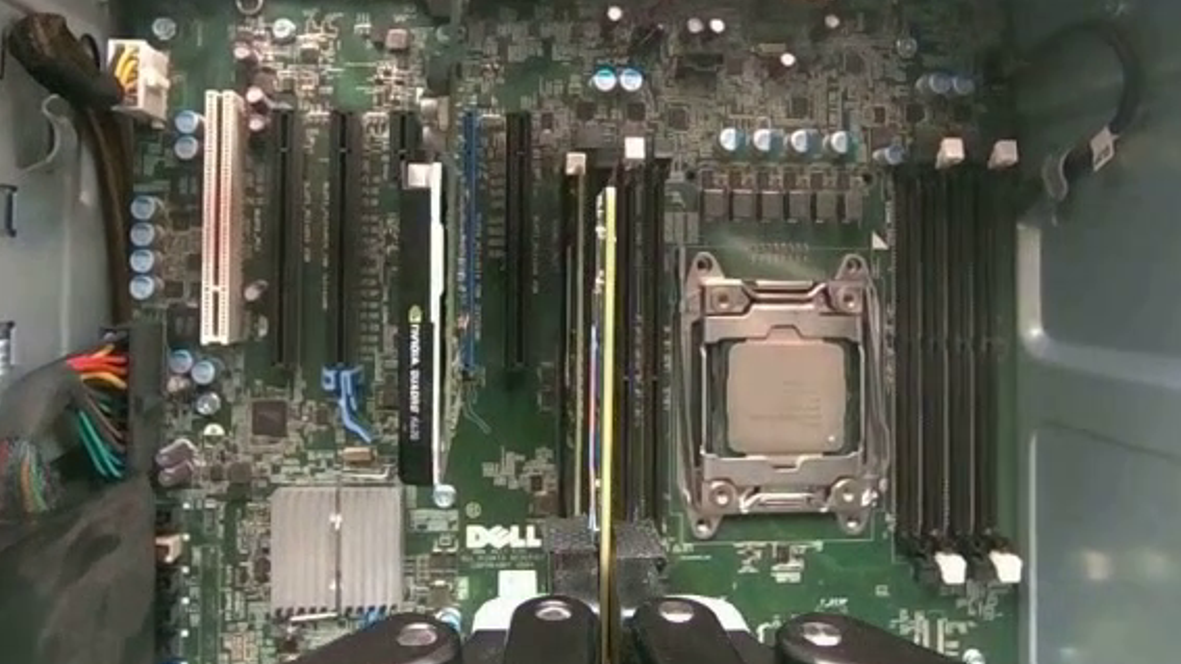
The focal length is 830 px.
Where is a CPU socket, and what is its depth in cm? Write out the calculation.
Location: (784, 411)
Edge pixels: (782, 282), (782, 513)
Span in pixels = 513 − 282 = 231 px
Actual span ≈ 8.3 cm
Depth = focal length × actual span / span in pixels = 830 × 8.3 / 231 = 29.8 cm
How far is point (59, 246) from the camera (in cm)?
25.5
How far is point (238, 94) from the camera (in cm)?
29.0
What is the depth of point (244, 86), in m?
0.292
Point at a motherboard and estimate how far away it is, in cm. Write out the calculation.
Location: (500, 279)
Edge pixels: (170, 332), (1009, 311)
Span in pixels = √((1009 − 170)² + (332 − 311)²) = 839 px
Actual span ≈ 30.4 cm
Depth = focal length × actual span / span in pixels = 830 × 30.4 / 839 = 30.1 cm
